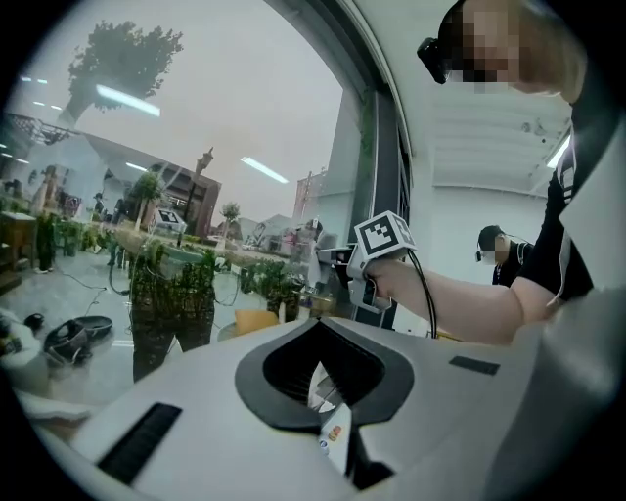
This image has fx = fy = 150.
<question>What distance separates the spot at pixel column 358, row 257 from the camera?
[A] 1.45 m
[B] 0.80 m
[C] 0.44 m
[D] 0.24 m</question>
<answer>D</answer>
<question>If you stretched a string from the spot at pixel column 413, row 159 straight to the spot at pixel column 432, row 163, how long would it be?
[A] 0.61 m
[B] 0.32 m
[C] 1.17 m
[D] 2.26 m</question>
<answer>A</answer>
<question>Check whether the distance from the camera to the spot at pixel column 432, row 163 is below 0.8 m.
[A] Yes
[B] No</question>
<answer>B</answer>
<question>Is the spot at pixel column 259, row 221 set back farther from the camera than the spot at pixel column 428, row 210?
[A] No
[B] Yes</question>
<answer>A</answer>
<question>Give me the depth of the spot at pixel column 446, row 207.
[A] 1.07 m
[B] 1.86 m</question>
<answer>B</answer>
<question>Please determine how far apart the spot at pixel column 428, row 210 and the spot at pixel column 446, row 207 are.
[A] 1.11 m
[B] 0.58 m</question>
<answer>A</answer>
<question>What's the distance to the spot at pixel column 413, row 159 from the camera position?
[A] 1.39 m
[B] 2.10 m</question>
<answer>A</answer>
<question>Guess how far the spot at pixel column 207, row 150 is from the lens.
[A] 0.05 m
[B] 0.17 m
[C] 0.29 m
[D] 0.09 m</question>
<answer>C</answer>
